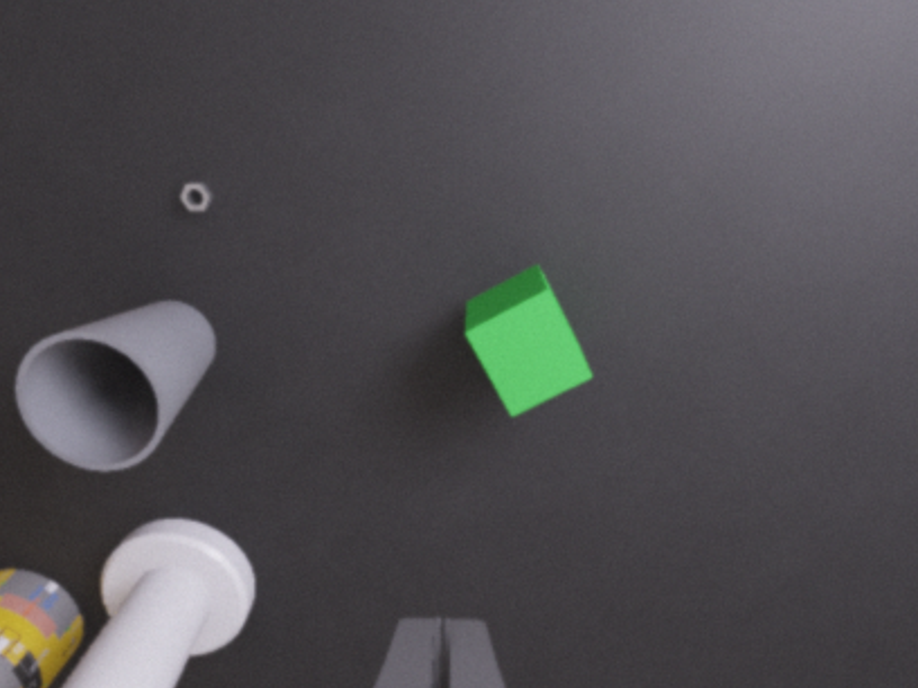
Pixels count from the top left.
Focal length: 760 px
Q: in the gripper frame, how should the end effector translate to align with the nut?
1. left by 13.4 centimeters; down by 4.6 centimeters
2. left by 13.4 centimeters; up by 4.6 centimeters
3. right by 13.4 centimeters; down by 4.6 centimeters
4. right by 13.4 centimeters; up by 4.6 centimeters
2

The gripper should point straight at the spot at (856, 100). How far must it move in each in-plane direction?
1. left by 19.8 centimeters; down by 9.5 centimeters
2. left by 19.8 centimeters; up by 9.5 centimeters
3. right by 19.8 centimeters; up by 9.5 centimeters
4. right by 19.8 centimeters; down by 9.5 centimeters
3

Where does the block sit laterally compared with the fingertips?
1. right by 3.4 centimeters
2. left by 3.4 centimeters
1

Estimate the left/right move needed to align the gripper with the cup.
1. right by 17.6 centimeters
2. left by 17.6 centimeters
2

